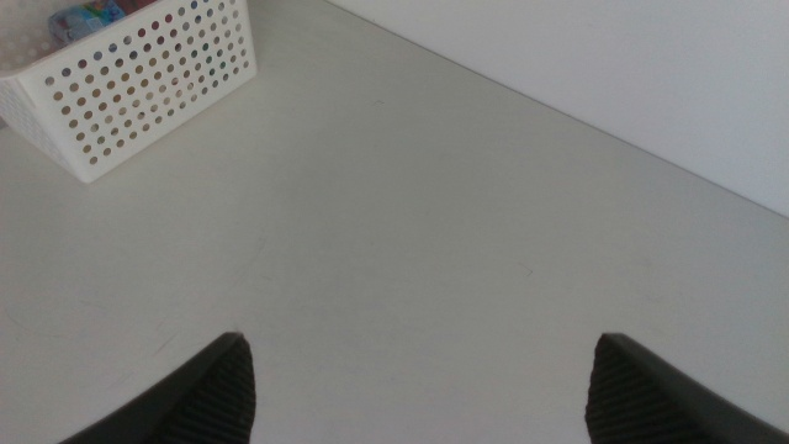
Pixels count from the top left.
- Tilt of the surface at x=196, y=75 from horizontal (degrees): 84
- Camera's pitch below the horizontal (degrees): 50
